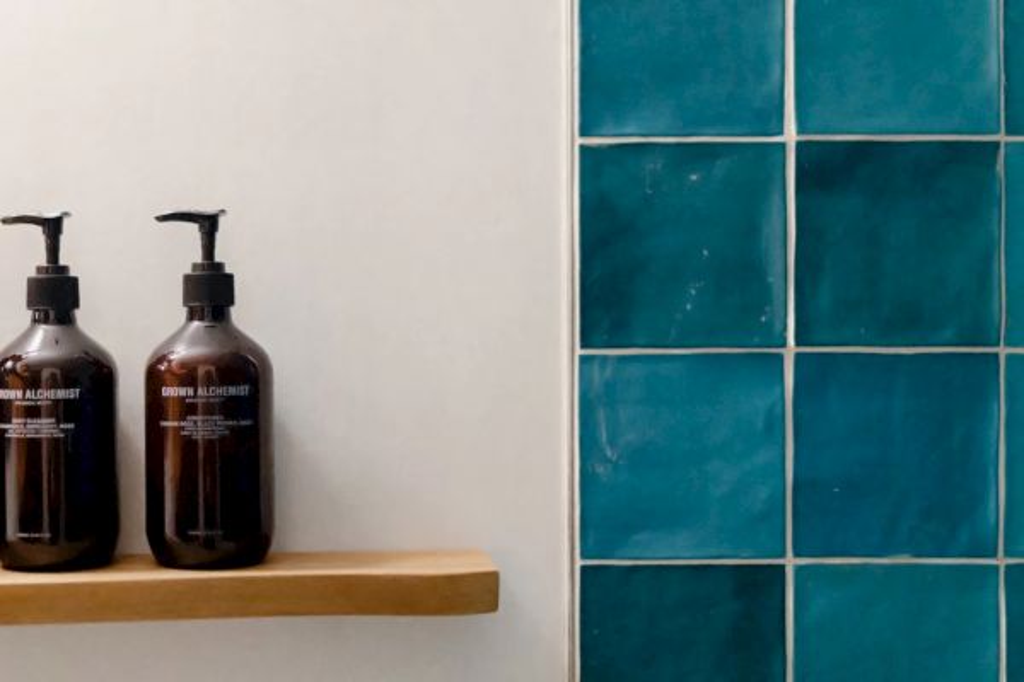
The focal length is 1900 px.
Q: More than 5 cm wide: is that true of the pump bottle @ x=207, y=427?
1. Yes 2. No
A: 1
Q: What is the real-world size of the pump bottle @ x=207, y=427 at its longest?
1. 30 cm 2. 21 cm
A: 2
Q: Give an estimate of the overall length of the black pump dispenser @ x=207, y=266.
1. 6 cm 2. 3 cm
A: 1
